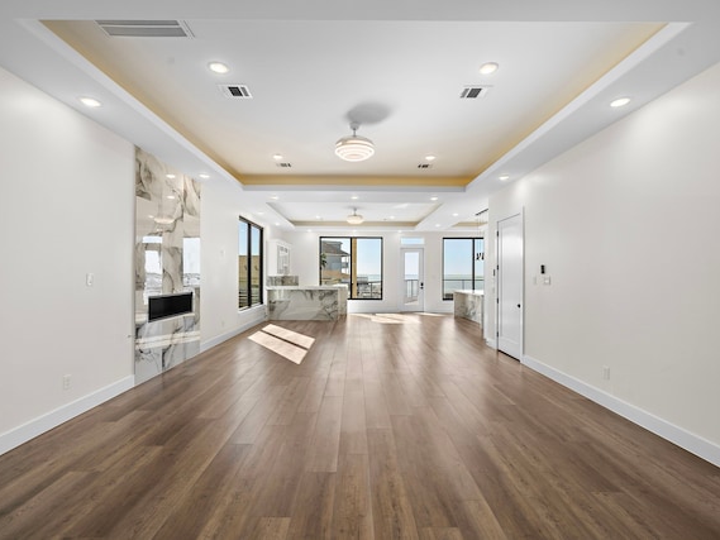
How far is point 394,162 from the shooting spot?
16.9 feet

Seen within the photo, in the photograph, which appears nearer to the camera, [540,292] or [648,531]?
[648,531]

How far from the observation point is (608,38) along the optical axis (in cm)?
244

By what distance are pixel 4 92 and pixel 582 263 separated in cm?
517

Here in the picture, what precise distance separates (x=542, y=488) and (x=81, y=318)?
381 centimetres

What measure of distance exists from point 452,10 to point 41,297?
11.5 feet

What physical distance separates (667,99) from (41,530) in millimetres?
4830

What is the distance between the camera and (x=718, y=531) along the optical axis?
1.74m

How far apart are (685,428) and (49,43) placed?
5040 mm

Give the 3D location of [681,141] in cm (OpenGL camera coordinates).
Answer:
(240, 97, -267)

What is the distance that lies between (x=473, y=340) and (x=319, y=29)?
5.73m

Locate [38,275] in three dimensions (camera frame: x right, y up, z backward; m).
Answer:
(-2.49, -0.04, -2.71)

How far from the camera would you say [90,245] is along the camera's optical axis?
128 inches

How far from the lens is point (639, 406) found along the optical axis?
3011 millimetres

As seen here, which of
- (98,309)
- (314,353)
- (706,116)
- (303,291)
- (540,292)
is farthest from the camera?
(303,291)

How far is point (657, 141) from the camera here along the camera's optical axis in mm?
2866

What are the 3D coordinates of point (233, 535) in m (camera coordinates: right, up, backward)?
(-0.60, -1.25, -1.66)

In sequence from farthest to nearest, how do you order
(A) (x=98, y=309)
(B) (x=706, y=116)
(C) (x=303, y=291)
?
(C) (x=303, y=291) > (A) (x=98, y=309) > (B) (x=706, y=116)

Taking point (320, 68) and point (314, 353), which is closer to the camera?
point (320, 68)

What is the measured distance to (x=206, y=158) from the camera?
14.6 ft

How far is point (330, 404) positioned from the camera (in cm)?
335

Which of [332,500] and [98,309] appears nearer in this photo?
[332,500]

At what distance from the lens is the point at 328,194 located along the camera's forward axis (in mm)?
6093
